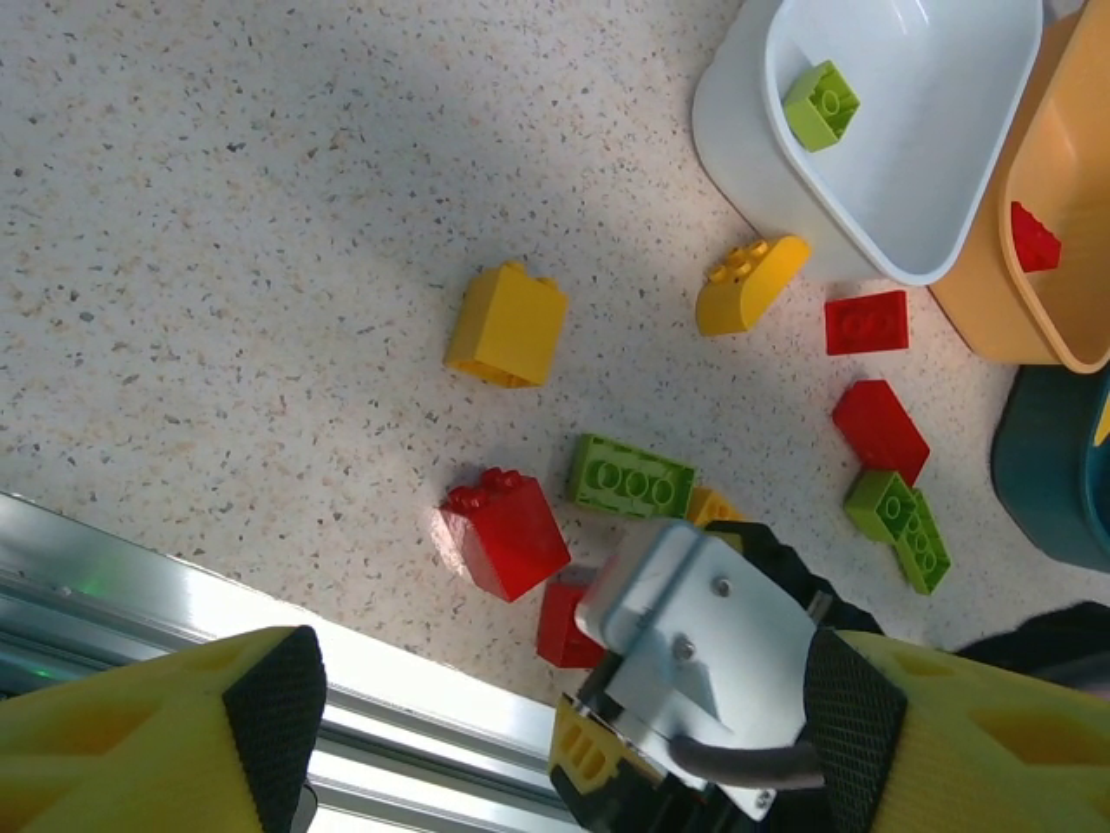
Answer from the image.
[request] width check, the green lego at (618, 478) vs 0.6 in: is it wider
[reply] Yep
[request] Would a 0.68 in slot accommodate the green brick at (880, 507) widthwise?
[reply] Nope
